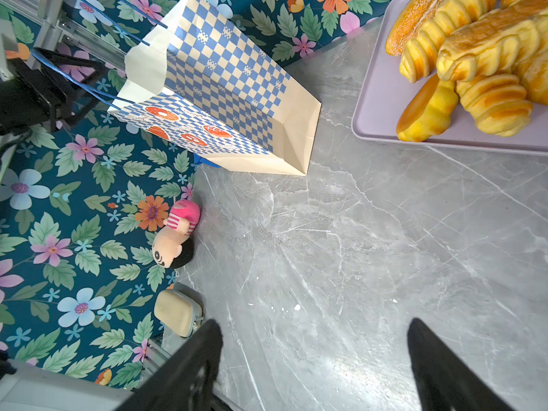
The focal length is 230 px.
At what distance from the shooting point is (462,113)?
0.914ft

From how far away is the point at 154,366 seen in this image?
2.372 ft

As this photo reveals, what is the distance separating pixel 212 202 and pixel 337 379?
1.687 feet

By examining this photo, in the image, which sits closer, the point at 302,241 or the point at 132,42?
the point at 302,241

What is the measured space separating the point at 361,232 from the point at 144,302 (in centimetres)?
71.2

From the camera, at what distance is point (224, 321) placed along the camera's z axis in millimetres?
550

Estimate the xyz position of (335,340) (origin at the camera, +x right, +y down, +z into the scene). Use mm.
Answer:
(98, 196, 354)

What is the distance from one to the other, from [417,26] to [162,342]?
2.992 ft

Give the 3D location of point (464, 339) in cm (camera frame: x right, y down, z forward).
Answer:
(22.0, 14.7, 24.0)

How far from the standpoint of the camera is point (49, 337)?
0.651 metres

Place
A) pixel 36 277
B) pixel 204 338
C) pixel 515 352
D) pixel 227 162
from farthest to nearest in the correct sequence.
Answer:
pixel 36 277
pixel 227 162
pixel 515 352
pixel 204 338

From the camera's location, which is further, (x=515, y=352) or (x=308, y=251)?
(x=308, y=251)

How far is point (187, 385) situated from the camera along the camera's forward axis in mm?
80

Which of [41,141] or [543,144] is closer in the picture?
[543,144]

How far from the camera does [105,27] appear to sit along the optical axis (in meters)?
0.647

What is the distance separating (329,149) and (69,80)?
1.374 feet

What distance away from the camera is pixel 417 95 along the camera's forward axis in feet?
0.972

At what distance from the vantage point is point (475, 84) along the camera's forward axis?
22.7 cm

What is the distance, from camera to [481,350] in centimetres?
22.8

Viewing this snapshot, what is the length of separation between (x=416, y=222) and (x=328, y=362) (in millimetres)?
241

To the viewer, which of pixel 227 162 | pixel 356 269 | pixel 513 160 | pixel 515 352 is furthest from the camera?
pixel 227 162

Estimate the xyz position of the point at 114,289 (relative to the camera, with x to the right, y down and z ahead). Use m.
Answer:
(-0.434, 0.217, 0.734)

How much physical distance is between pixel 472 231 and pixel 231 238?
488 mm
